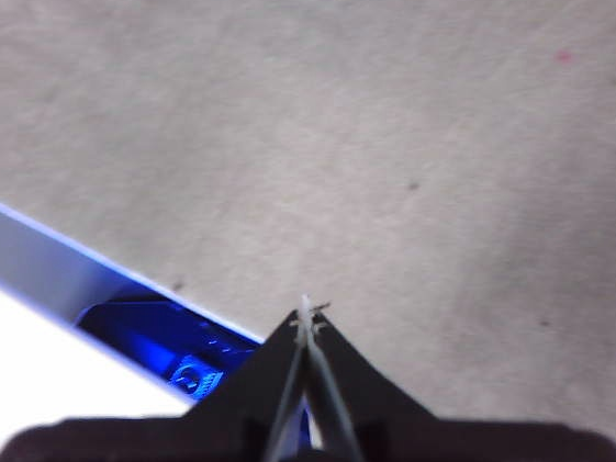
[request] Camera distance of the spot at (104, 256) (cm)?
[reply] 32.3 centimeters.
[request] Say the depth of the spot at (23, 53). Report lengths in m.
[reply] 0.359 meters.
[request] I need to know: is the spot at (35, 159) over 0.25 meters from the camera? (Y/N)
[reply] Y.
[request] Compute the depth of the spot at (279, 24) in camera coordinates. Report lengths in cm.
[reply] 35.0 centimeters.
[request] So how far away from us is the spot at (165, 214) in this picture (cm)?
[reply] 32.7 centimeters.
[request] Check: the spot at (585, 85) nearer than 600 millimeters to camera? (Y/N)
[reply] Y.
